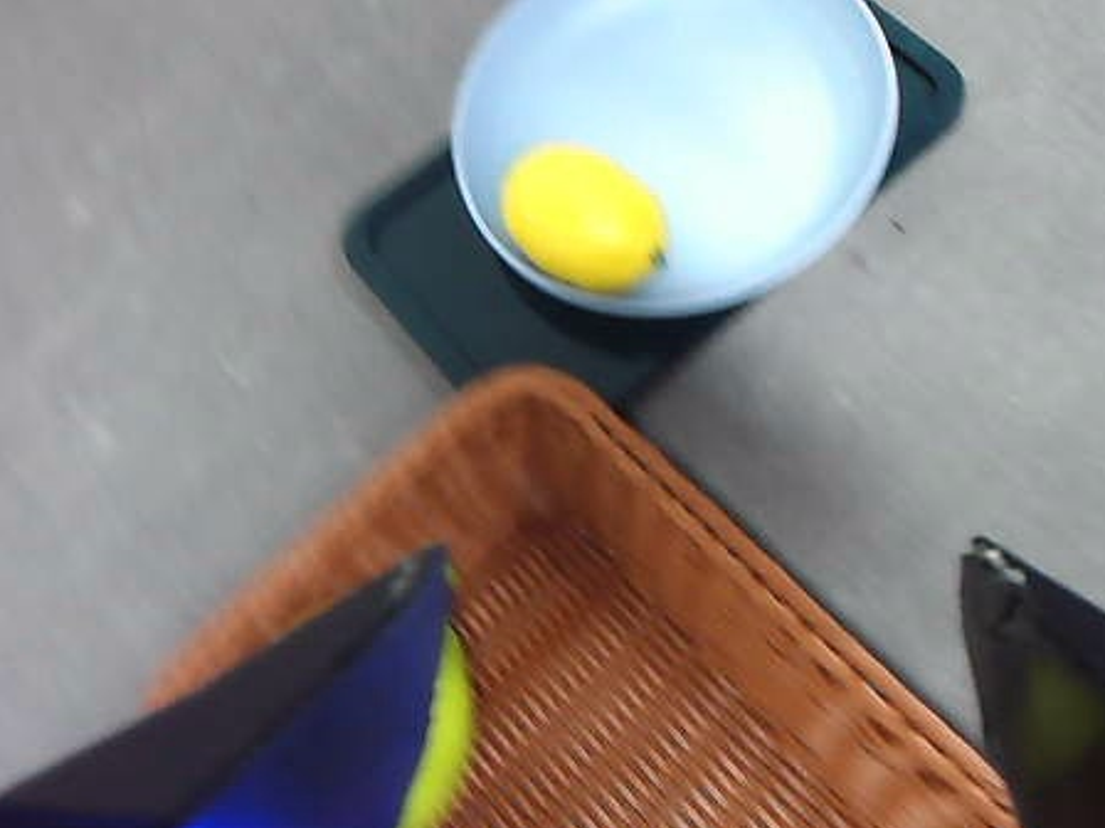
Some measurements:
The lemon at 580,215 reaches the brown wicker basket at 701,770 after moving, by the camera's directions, 50 mm right, 207 mm down and 57 mm back.
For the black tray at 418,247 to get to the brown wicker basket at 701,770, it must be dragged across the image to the right.
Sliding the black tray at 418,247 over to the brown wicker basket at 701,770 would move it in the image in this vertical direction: down.
